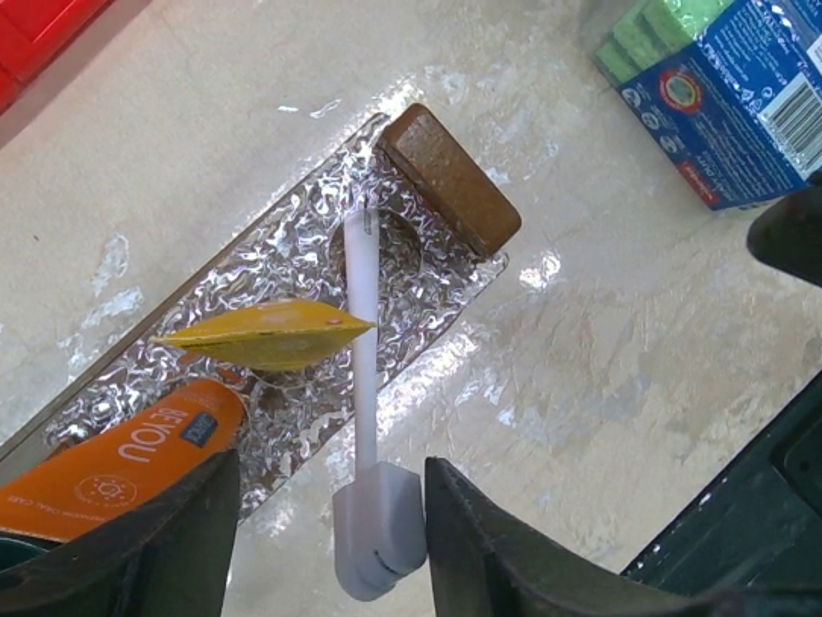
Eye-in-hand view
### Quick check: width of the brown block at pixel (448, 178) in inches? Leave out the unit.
0.8

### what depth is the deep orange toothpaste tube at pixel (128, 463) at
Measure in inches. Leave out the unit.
6.0

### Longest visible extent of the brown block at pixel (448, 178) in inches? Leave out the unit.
2.3

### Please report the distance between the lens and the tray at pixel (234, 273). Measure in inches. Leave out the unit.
8.4

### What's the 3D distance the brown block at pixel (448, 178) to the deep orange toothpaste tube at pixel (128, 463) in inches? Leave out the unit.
5.5

